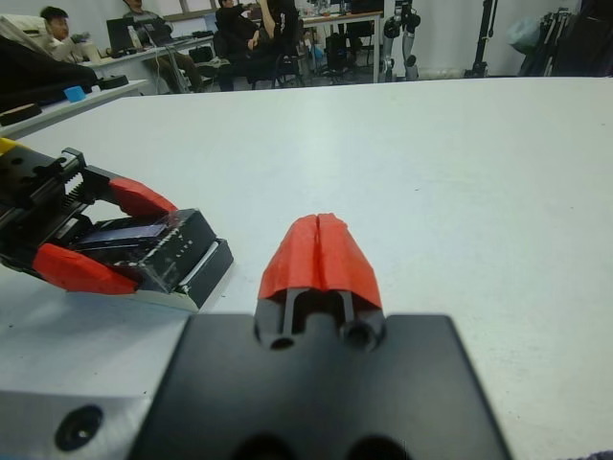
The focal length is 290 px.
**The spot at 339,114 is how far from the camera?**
0.474 meters

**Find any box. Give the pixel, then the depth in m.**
196,277, 0.176 meters

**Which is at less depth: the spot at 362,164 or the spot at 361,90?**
the spot at 362,164

